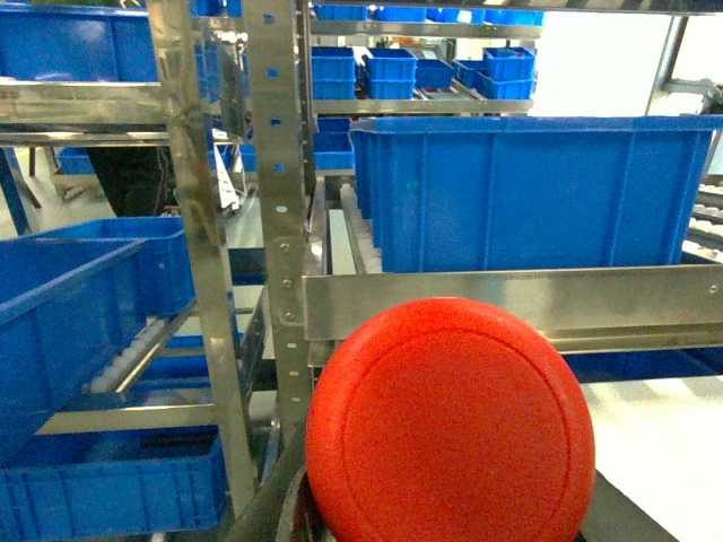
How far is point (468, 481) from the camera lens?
63 mm

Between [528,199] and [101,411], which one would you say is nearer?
[528,199]

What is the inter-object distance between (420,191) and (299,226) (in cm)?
16.5

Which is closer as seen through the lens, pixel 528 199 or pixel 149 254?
pixel 528 199

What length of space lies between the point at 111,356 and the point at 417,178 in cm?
59.5

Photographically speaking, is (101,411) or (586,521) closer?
(586,521)

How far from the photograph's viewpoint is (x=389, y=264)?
1.592ft

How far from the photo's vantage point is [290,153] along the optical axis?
50.6 cm

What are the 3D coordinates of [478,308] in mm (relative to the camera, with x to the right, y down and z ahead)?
(16, 4, 67)

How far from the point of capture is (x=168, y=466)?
2.758ft

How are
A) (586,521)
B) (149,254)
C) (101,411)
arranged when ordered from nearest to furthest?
1. (586,521)
2. (101,411)
3. (149,254)

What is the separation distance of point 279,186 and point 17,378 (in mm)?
363

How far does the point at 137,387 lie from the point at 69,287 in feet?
0.69

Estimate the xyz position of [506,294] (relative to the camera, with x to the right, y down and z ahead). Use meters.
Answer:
(0.140, 0.014, 0.468)

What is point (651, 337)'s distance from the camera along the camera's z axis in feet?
1.77

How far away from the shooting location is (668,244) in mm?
486

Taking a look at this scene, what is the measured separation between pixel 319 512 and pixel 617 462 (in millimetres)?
508

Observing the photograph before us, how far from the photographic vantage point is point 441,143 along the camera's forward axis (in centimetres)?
42.9

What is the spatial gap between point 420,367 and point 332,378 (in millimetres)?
13

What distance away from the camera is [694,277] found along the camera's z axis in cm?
50.3

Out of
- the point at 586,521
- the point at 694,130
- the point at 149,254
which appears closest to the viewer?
the point at 586,521

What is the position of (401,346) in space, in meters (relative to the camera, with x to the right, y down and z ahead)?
(0.004, 0.009, 0.065)

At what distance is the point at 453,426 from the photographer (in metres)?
0.06
